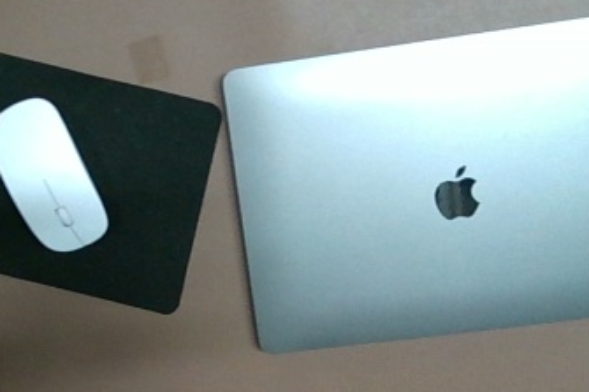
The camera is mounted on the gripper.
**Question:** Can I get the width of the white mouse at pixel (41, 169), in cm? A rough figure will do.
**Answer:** 5 centimetres.

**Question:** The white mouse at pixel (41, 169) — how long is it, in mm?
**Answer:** 111 millimetres.

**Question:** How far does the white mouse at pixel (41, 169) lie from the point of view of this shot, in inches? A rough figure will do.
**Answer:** 19 inches.

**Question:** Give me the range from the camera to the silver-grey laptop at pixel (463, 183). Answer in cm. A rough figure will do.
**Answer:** 48 centimetres.

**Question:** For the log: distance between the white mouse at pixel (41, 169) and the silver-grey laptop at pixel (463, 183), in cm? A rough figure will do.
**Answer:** 30 centimetres.

